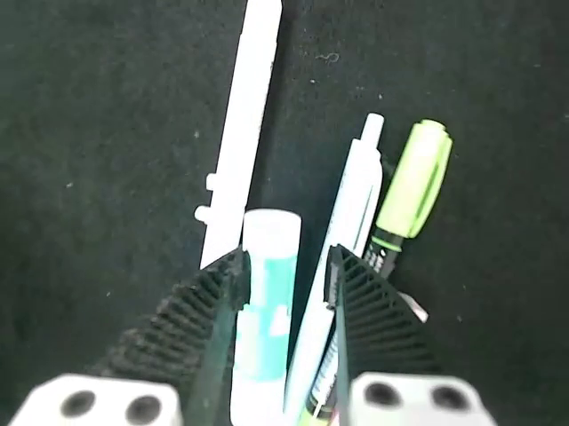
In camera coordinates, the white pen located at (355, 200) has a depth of 5.9 in.
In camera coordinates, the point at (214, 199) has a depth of 6.0 in.
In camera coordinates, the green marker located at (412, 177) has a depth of 5.8 in.
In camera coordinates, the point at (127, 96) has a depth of 5.8 in.
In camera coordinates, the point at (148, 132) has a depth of 5.9 in.
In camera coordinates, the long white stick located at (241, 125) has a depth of 5.8 in.
